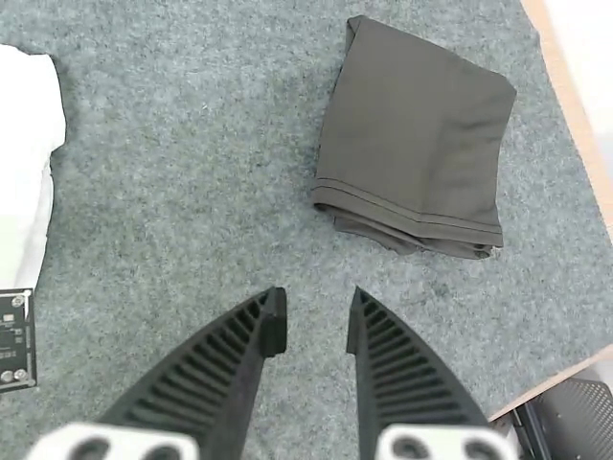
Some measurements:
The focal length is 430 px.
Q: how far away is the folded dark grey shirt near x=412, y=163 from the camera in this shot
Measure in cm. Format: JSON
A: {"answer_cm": 33}
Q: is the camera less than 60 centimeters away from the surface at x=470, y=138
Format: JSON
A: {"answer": true}
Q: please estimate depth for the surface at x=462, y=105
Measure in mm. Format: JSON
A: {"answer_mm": 356}
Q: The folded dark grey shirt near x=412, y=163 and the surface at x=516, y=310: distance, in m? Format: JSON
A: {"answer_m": 0.15}
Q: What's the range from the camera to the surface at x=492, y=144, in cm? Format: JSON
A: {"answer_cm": 35}
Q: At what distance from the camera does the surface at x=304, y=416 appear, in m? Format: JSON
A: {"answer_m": 0.29}
